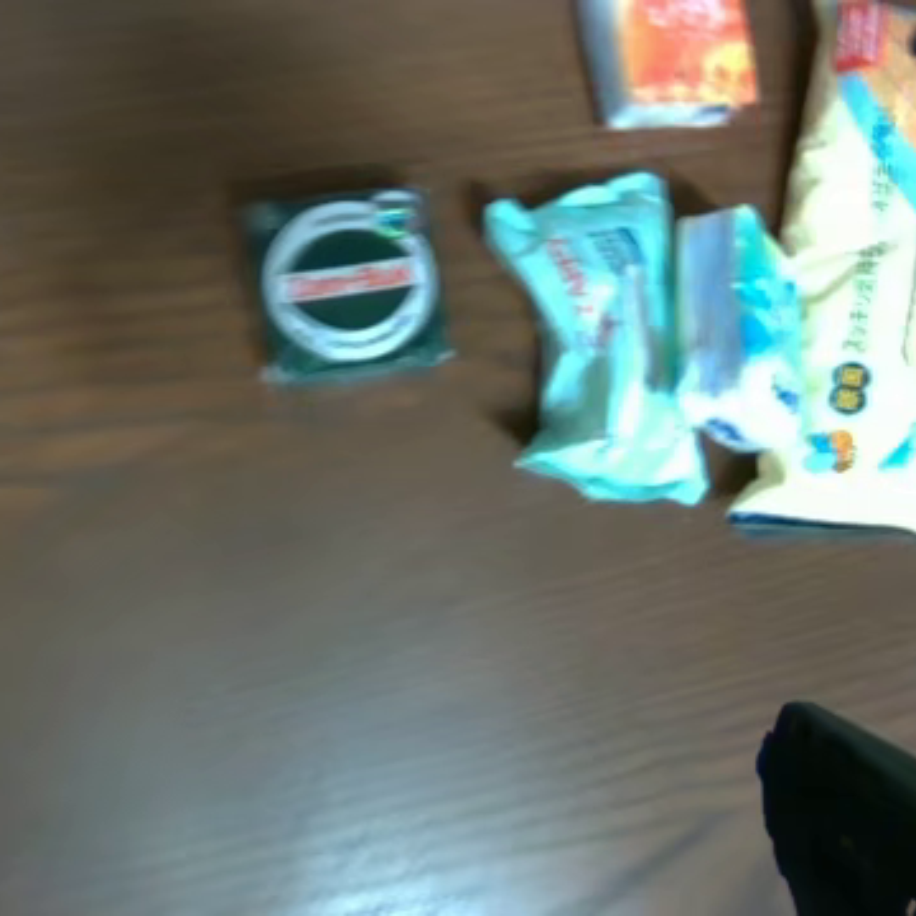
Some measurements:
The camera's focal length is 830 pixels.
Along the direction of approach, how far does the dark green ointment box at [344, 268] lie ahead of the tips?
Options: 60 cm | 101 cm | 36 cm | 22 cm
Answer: 22 cm
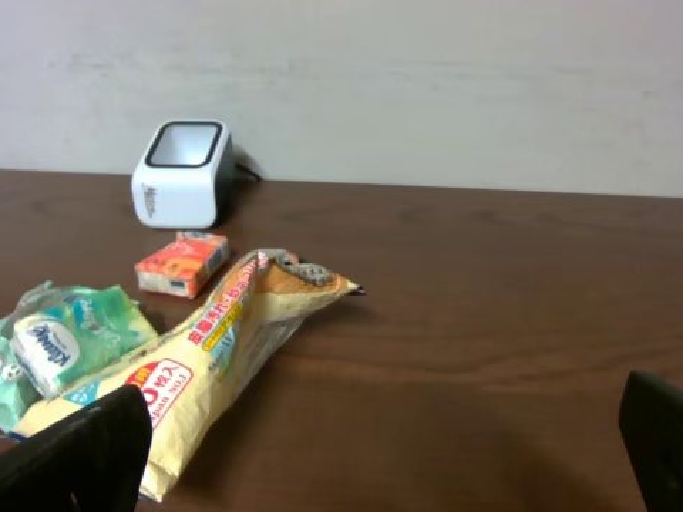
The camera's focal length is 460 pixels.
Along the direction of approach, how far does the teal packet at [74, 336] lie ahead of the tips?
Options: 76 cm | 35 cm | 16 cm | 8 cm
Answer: 16 cm
